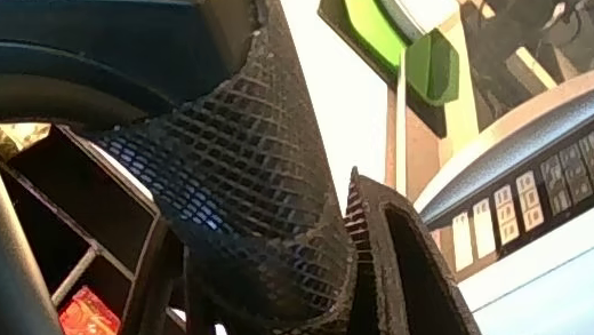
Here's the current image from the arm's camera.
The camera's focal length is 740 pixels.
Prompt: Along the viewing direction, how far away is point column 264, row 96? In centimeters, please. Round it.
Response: approximately 8 centimeters

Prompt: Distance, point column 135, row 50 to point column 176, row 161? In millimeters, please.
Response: approximately 14 millimeters

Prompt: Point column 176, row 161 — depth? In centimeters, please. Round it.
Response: approximately 8 centimeters

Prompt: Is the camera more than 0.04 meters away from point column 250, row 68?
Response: yes

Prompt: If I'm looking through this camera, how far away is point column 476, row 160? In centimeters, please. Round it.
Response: approximately 62 centimeters

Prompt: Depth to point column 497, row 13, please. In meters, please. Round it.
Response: approximately 0.84 meters

